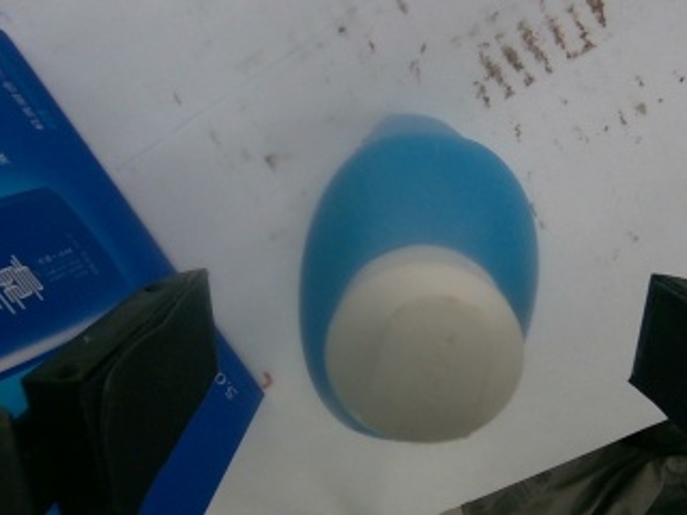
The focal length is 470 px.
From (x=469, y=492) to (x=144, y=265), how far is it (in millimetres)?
251

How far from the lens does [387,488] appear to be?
1.025ft

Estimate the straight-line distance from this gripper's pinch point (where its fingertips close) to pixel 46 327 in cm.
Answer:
15.1

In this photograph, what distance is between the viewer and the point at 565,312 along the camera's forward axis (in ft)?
0.866

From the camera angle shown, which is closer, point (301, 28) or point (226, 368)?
point (301, 28)

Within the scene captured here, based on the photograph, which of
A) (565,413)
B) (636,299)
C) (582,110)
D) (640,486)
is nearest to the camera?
(582,110)

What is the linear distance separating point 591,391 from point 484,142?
0.168 metres

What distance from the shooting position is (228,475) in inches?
12.64

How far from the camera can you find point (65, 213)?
22.4 cm

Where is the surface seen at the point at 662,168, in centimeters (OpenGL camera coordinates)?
(17.0, 4.7, -23.5)

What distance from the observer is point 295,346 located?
0.289m

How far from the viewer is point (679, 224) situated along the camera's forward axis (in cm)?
24.2

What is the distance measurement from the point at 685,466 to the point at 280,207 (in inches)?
17.17

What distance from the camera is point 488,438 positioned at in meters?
0.294

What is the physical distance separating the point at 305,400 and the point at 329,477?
0.061 m

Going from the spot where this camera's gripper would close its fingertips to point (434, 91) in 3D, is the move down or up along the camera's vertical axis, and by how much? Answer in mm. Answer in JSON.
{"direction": "up", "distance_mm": 93}

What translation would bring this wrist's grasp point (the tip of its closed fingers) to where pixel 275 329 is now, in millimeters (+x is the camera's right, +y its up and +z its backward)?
(-58, -36, -174)

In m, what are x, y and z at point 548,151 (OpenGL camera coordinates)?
(0.109, 0.056, -0.239)

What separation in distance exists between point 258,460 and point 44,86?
10.03 inches

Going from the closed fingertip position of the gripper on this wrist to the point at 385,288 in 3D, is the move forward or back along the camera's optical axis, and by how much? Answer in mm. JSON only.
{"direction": "back", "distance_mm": 40}

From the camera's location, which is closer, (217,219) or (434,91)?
(434,91)

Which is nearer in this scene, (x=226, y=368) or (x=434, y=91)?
(x=434, y=91)

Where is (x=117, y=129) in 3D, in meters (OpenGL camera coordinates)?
(-0.123, 0.070, -0.262)

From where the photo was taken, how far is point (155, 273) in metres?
0.263

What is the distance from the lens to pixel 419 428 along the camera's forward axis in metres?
0.073

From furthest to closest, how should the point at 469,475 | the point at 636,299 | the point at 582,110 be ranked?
the point at 469,475
the point at 636,299
the point at 582,110

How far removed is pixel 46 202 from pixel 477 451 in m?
0.279
